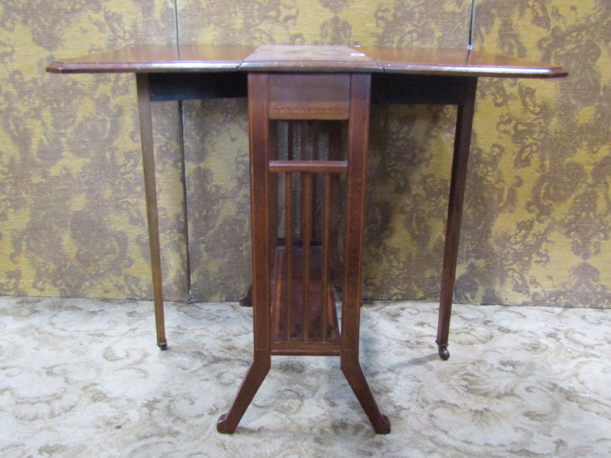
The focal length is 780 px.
Query: Could you check which is nearer to the camera, the point at (519, 210) or the table top at (303, 59)?
Result: table top at (303, 59)
Query: How far away from the viewer does the point at (162, 365) sit? (Unit: metres) Digits only.
Result: 1.70
Query: Estimate the distance from the camera to the point at (388, 196). (Unit: metres) Digits only.
Result: 1.92
Query: Work out how far the point at (174, 371) is from the camera's viewpoint. (Unit: metres) Digits only.
Result: 1.67
Query: The point at (388, 196) from the point at (174, 371), distance? (Unit: metres) Digits only.
Result: 0.67
